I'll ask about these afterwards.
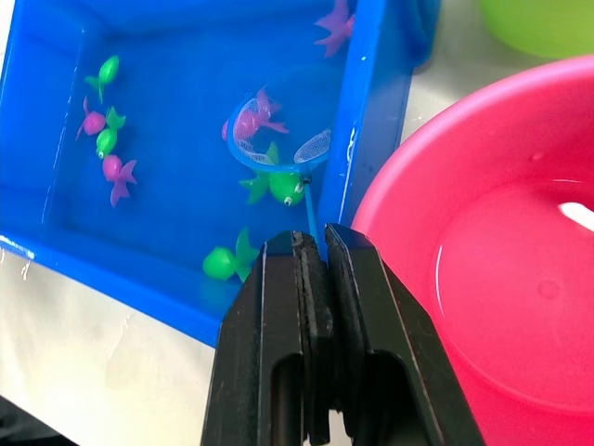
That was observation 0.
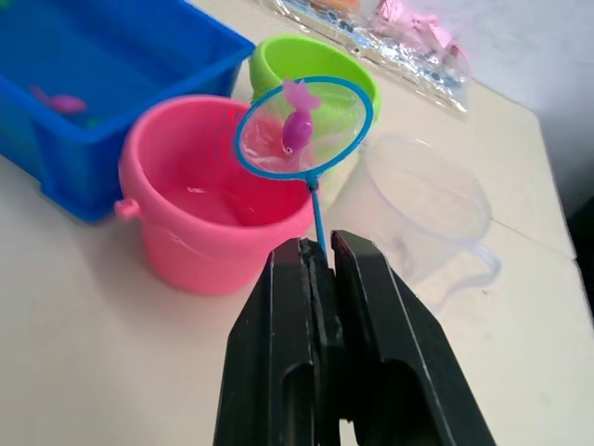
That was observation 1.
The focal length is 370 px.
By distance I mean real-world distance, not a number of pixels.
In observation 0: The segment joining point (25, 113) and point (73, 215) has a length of 79 millimetres.
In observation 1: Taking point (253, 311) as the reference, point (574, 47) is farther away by 544 millimetres.
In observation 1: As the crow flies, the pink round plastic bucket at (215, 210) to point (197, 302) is 69 millimetres.
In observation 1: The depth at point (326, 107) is 199 millimetres.
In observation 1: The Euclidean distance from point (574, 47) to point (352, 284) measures 776 millimetres.
